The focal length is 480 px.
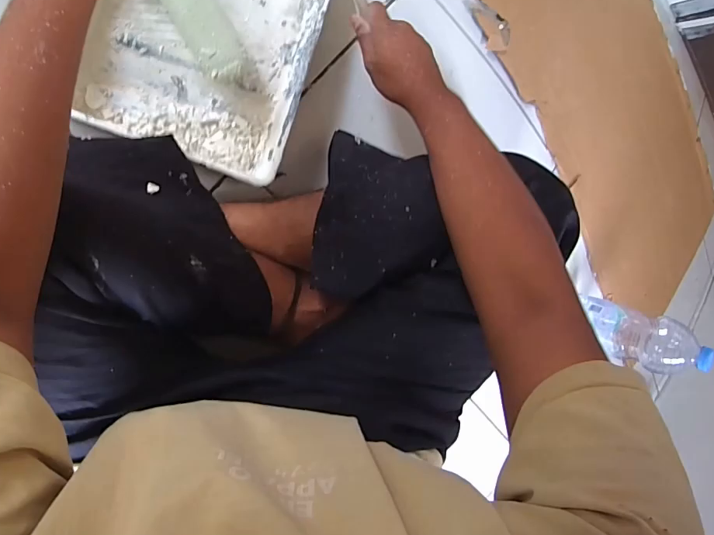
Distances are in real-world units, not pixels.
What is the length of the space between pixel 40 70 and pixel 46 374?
25.1 centimetres

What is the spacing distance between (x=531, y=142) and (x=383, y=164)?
372 mm

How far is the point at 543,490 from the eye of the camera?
243mm

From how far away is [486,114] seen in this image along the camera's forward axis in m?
0.717

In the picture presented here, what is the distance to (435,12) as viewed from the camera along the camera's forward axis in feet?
2.118

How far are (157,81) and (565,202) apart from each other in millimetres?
501

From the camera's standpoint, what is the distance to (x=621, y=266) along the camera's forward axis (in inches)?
36.01

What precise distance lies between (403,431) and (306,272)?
0.203 m

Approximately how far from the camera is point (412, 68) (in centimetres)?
50.2

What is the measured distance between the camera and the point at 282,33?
0.538 metres

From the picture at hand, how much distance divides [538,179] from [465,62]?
0.265 metres

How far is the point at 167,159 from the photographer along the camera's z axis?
43.4 cm

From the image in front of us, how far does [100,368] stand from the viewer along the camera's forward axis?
355 mm

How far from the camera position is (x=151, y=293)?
0.379 m

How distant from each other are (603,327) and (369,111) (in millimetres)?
552

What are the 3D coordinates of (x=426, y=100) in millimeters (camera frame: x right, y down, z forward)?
(82, -175, 493)

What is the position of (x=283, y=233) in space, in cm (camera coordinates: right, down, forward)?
(-8.0, -3.7, 51.6)

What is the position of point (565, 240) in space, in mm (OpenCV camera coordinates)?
(246, -24, 518)
